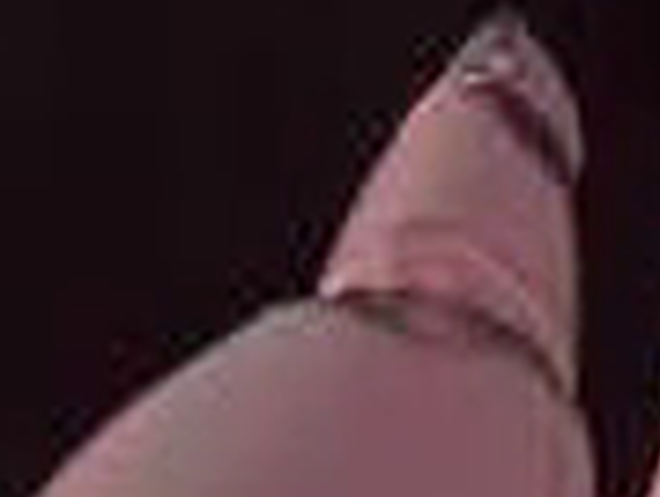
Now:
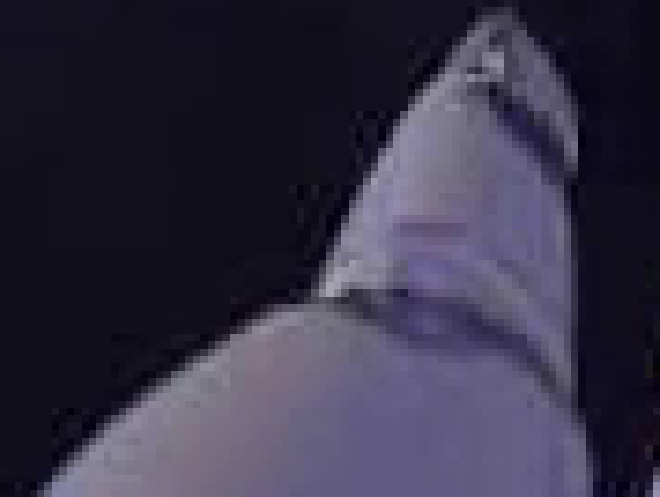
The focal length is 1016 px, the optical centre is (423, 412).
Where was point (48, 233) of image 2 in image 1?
[44, 174]
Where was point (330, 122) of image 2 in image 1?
[322, 55]
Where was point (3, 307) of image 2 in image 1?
[1, 249]
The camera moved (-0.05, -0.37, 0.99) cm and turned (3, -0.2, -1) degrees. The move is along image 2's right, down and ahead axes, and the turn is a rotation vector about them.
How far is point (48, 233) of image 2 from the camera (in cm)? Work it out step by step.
Same point in image 1: (44, 174)
Lens distortion: too large to triangulate
Depth by eye ≈ 77.4 cm
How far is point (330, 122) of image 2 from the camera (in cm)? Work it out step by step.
Same point in image 1: (322, 55)
Lens distortion: too large to triangulate
Depth by eye ≈ 73.9 cm
